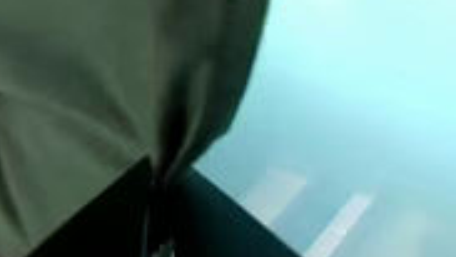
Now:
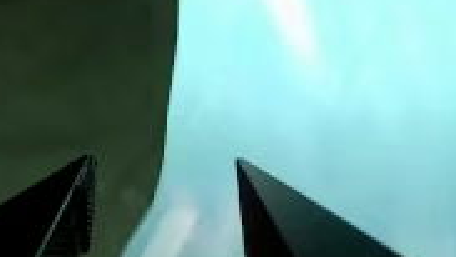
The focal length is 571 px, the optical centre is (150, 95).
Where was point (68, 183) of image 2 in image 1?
on the gripper
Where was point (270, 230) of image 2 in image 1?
on the gripper
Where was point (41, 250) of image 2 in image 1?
on the gripper
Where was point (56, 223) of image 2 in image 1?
on the gripper
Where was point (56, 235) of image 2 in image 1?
on the gripper
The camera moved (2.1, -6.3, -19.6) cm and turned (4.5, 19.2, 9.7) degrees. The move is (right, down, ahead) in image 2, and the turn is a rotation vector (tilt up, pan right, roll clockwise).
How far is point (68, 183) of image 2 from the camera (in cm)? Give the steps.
Match in image 1: it moves with the camera, so can't triangulate
Depth ~ 17.0 cm
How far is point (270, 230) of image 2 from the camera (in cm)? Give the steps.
Match in image 1: it moves with the camera, so can't triangulate
Depth ~ 16.0 cm
